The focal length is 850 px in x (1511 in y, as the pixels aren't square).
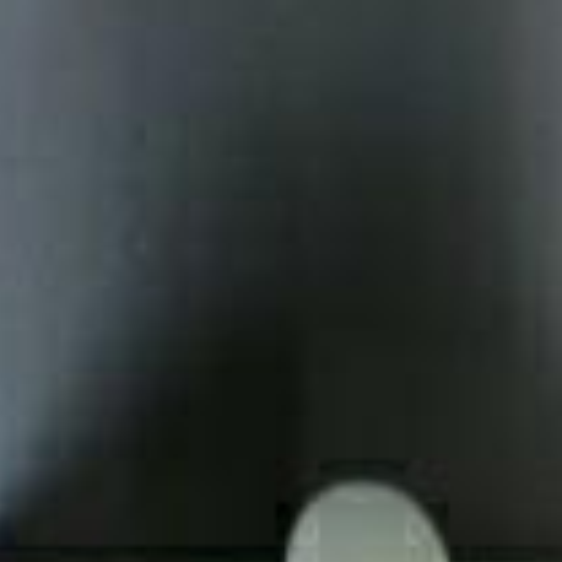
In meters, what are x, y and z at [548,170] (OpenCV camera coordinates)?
(0.039, -0.009, 0.121)

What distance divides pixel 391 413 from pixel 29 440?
0.054 meters

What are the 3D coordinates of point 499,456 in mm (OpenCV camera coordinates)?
(35, 16, 136)

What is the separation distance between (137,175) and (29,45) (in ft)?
0.054

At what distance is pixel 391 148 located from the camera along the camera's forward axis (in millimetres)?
119

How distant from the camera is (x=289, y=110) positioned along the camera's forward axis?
11.7cm

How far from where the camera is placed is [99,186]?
0.395ft

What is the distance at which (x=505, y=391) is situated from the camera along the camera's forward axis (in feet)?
0.433

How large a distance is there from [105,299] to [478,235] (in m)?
0.054

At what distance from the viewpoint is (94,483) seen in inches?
5.28

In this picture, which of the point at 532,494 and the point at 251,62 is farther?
the point at 532,494

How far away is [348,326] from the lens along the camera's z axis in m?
0.128

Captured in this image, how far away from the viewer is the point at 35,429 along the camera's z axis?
0.430ft

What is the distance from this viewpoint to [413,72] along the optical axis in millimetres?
116

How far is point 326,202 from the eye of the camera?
0.399 feet

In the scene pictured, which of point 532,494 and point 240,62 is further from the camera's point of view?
point 532,494

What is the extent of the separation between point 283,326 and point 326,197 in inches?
0.53

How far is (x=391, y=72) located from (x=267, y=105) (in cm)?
1.7

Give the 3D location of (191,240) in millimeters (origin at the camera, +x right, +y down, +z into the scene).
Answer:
(-13, -3, 123)

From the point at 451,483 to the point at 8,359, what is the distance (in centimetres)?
6.8
